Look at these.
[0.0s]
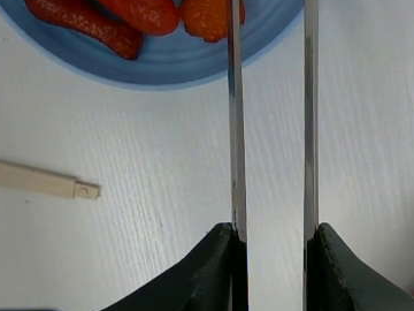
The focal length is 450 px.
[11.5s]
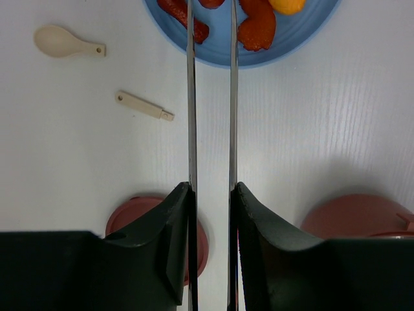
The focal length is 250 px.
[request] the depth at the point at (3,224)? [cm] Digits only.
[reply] 38.2
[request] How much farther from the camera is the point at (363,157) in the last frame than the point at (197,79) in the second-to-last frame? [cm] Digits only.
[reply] 4.1
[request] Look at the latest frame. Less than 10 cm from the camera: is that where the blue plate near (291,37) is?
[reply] nope
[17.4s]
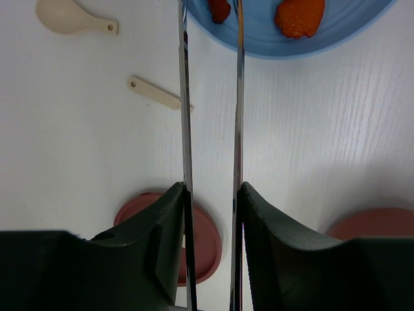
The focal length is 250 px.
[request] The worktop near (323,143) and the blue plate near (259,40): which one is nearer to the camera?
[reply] blue plate
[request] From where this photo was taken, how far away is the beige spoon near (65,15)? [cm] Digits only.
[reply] 23.9
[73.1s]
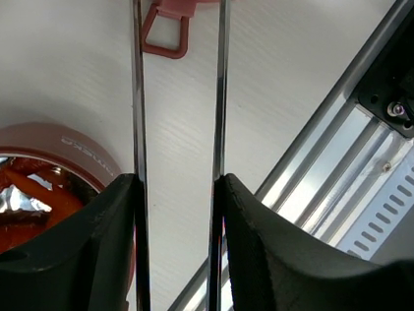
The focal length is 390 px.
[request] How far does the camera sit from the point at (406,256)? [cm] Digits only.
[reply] 39.6
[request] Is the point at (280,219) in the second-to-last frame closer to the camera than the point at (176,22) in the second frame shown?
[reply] yep
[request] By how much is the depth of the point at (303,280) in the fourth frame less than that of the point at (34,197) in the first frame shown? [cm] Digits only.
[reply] 24.9
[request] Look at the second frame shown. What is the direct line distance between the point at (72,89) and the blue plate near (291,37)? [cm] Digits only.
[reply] 25.6
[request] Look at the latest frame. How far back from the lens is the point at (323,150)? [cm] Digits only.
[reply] 34.8
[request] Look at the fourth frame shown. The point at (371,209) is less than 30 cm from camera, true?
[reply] nope
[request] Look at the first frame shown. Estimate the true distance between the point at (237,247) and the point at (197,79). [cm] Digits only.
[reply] 13.2
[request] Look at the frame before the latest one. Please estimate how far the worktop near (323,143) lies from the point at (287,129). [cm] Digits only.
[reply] 4.0
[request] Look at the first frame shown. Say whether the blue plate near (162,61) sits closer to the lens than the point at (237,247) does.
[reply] nope
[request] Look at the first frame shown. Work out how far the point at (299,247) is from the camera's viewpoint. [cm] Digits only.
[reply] 27.7
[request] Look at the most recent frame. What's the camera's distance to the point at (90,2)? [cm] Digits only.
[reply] 27.6
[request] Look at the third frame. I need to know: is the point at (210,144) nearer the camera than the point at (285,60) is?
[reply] nope
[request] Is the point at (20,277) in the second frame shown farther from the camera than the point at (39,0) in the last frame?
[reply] nope
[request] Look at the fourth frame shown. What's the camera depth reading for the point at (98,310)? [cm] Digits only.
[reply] 8.3
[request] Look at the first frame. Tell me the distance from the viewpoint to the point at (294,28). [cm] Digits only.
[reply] 25.3
